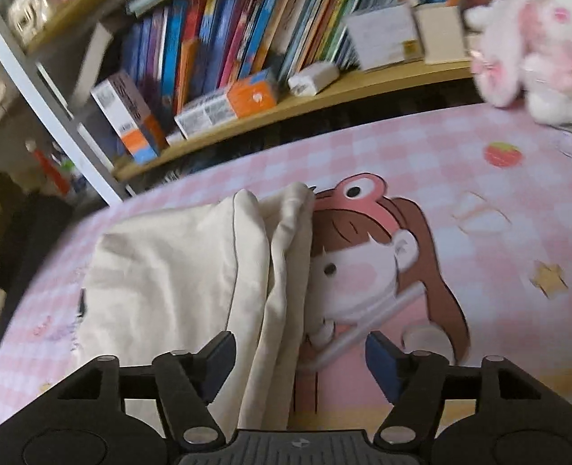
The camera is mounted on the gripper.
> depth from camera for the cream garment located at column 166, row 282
Close to 27.0 cm.
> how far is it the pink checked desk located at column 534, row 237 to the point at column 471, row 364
I get 10.5 cm.
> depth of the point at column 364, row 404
Somewhere near 16.5 cm.
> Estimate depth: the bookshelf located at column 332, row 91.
38.8 cm.
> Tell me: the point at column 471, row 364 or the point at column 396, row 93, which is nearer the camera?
The point at column 471, row 364, it seems.
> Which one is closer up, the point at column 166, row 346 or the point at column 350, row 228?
The point at column 166, row 346 is closest.
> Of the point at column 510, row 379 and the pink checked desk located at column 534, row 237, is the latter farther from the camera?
yes
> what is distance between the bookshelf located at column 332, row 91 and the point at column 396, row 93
Straight line: 8.0 cm.
